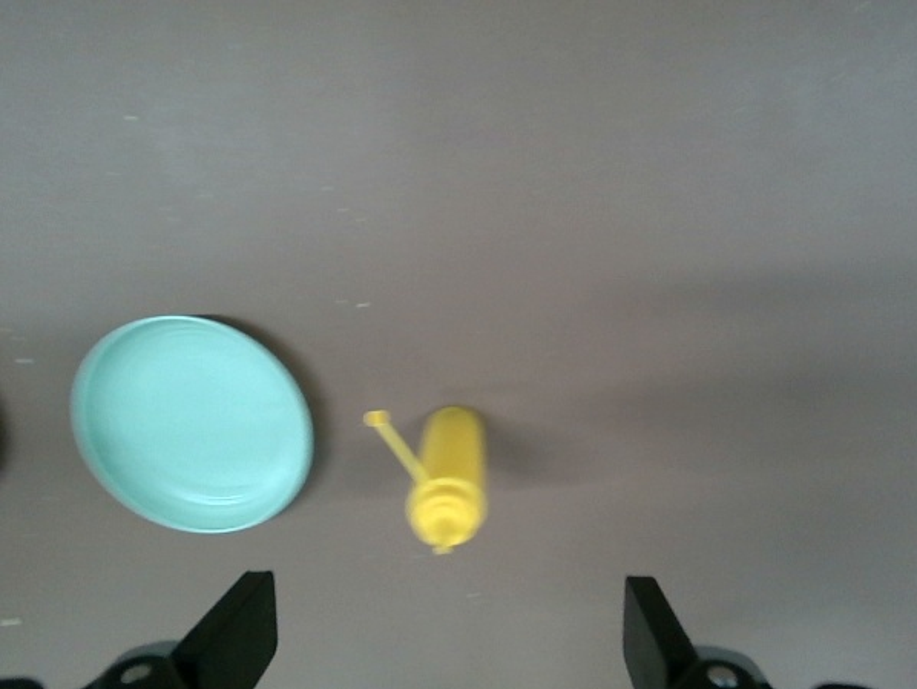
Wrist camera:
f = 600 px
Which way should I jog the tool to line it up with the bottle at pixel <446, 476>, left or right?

left

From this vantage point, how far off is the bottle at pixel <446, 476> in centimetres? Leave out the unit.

39.0

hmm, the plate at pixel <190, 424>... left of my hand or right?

left

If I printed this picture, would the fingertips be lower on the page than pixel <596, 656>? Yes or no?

no

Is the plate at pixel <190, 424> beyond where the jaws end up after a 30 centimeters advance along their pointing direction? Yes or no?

yes

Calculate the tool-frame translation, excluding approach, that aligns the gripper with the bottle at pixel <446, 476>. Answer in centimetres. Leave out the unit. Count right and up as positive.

(-1.8, -3.6)

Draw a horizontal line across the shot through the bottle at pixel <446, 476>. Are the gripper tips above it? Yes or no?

no

